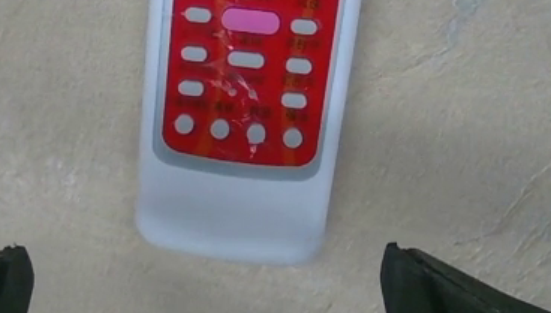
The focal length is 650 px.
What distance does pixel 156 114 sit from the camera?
0.172m

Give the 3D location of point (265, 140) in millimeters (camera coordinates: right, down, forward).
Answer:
(-3, -4, 173)

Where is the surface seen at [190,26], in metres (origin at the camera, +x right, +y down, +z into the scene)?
(-0.022, -0.033, 0.165)

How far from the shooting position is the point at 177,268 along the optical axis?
0.667 ft

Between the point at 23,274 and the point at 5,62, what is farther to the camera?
the point at 5,62

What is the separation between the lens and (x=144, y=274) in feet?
0.669

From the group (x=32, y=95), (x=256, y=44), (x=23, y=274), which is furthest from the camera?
(x=32, y=95)

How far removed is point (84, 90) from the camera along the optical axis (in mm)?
186

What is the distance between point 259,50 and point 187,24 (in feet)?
0.064

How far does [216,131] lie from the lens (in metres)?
0.171

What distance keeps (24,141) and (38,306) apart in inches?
2.21

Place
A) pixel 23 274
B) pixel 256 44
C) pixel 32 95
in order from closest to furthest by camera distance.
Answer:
1. pixel 23 274
2. pixel 256 44
3. pixel 32 95

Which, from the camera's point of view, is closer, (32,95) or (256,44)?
(256,44)

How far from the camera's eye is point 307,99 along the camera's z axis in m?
0.170

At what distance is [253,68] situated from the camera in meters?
0.167

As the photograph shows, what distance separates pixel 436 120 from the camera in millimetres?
189

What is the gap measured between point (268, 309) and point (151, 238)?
0.155ft

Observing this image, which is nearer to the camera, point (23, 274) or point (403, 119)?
point (23, 274)

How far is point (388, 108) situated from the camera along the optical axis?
0.617ft

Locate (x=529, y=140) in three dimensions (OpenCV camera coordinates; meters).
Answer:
(0.071, -0.005, 0.191)

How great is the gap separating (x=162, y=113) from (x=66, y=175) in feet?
0.145

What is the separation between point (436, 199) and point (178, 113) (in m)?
0.080
